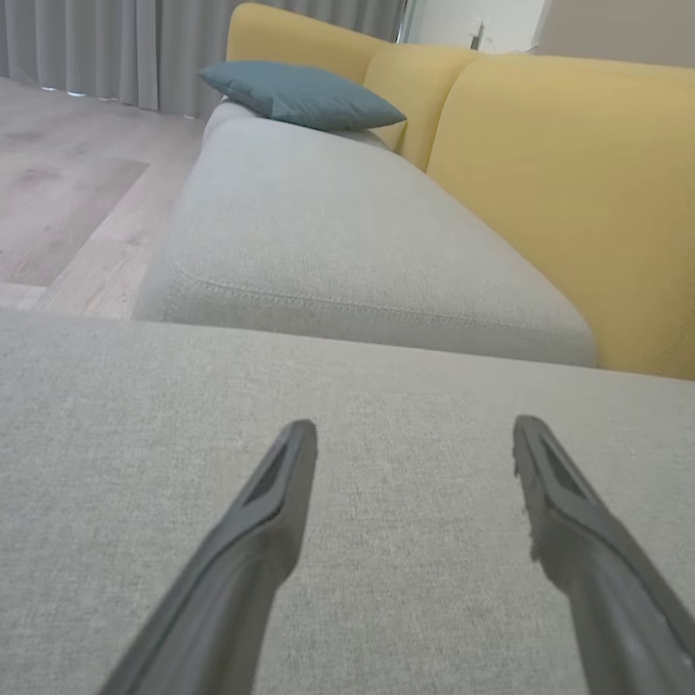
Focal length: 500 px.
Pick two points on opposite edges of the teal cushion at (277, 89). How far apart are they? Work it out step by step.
Real size ≈ 65.5 cm
Edge pixels: (200, 72), (405, 118)
Size in the image = √((405 - 200)² + (118 - 72)²) = 210 px
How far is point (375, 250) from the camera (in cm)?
60.2
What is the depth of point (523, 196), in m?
0.956
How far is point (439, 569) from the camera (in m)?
0.205
